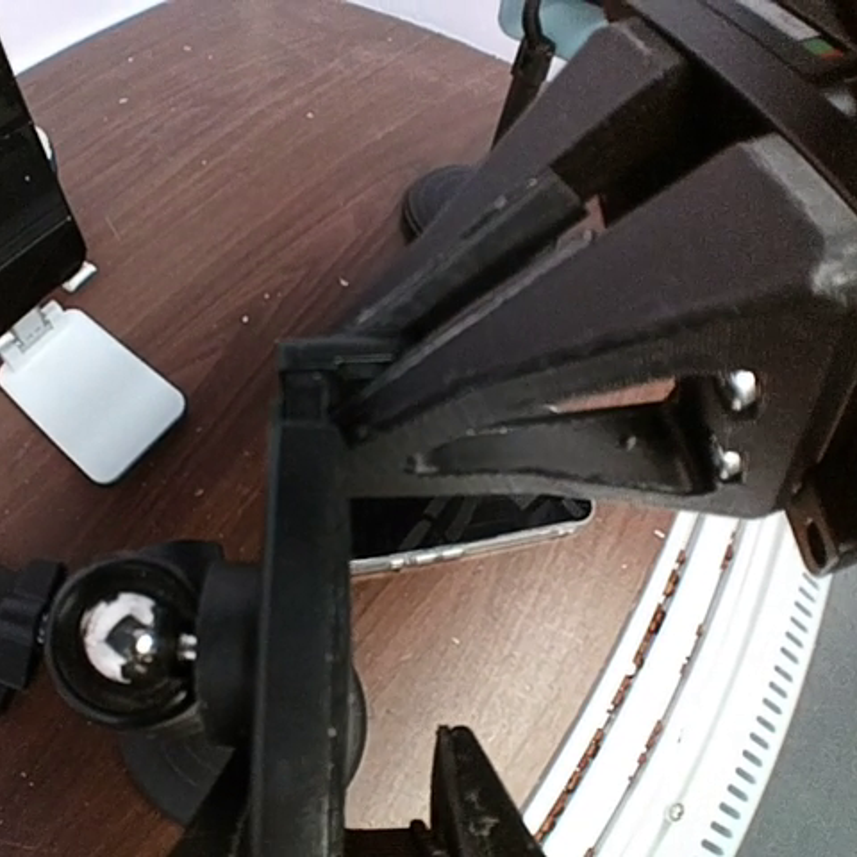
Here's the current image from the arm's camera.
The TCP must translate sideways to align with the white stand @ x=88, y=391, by 5.8 inches left.
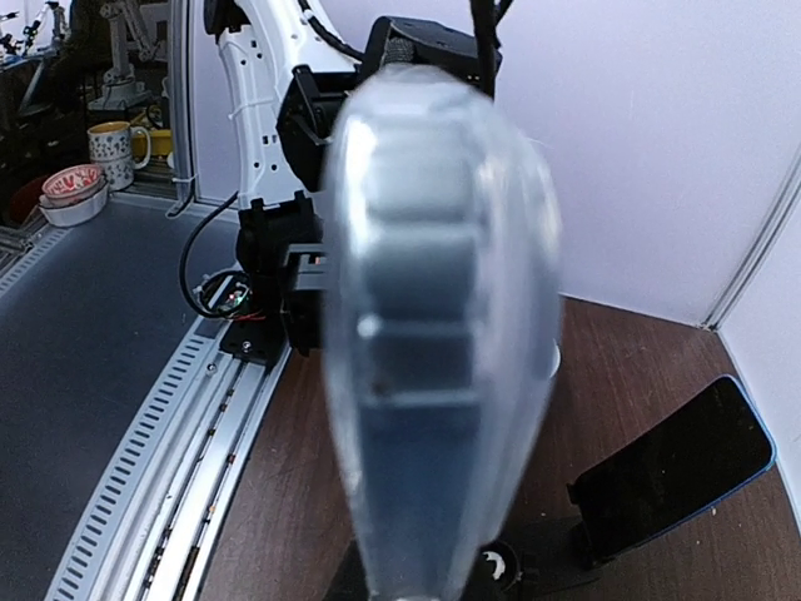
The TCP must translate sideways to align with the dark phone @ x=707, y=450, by 7.4 inches right.
